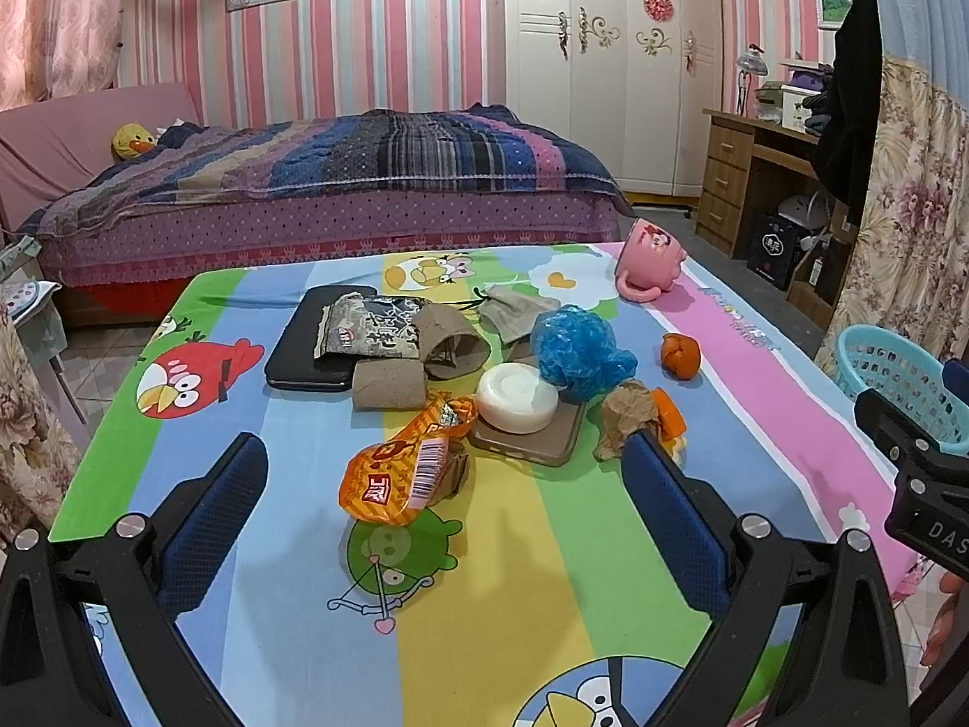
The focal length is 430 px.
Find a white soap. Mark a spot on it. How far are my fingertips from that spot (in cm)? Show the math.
Where the fingertips would meet: at (440, 428), depth ≈ 13.1 cm
White soap: at (517, 402), depth ≈ 29.1 cm
Forward = object depth − fingertip depth = 29.1 − 13.1 = 16.0 cm
Right of the fingertips ≈ 5.3 cm
Down from the fingertips ≈ 2.5 cm
Total distance = √(forward² + right² + down²) = √(16.0² + 5.3² + 2.5²) = 17.0 cm
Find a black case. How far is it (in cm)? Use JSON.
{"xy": [292, 367], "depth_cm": 34.2}
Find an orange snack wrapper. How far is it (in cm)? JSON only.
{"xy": [393, 481], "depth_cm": 21.4}
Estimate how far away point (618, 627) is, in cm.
16.7
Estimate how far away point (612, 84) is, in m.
2.21
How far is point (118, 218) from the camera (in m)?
1.07
